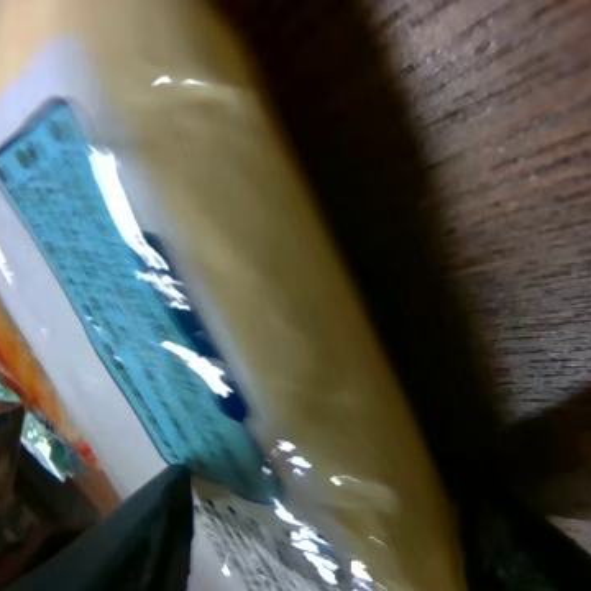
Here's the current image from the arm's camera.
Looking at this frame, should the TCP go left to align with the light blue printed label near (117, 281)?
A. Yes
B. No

A

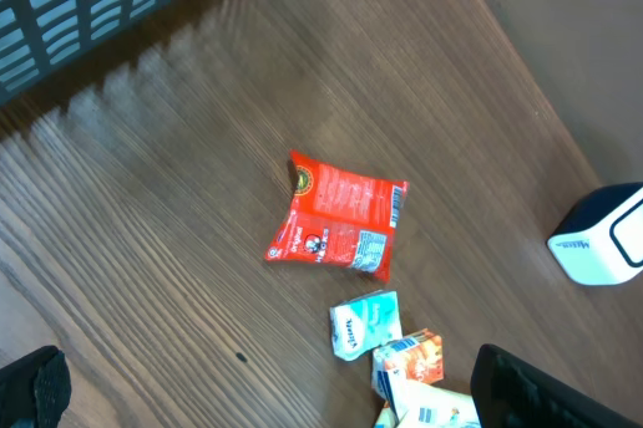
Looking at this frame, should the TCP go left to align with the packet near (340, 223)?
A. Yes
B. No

B

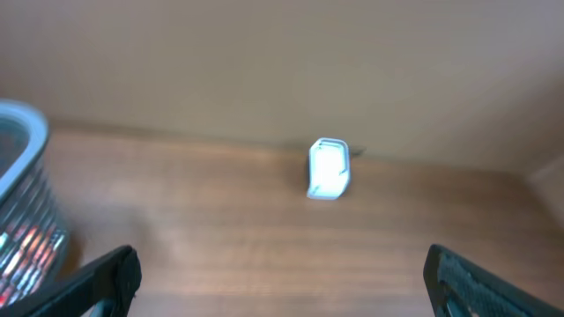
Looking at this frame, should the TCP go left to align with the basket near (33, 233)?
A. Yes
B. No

A

